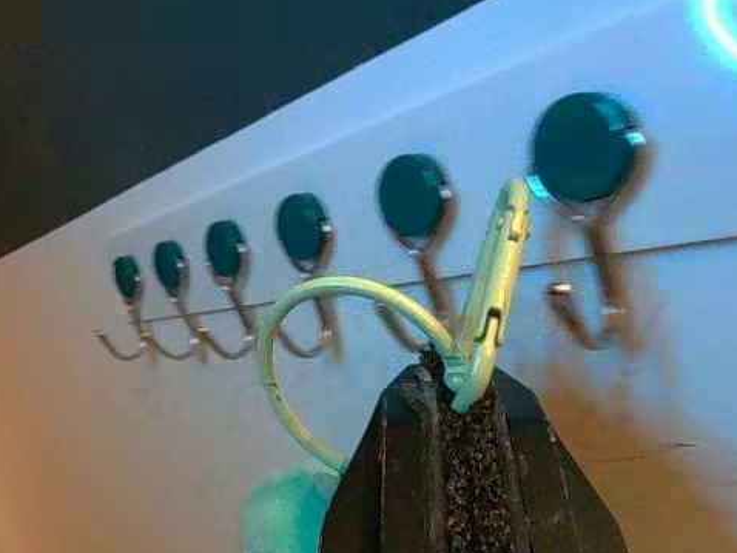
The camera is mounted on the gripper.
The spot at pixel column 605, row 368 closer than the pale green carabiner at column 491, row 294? Nope.
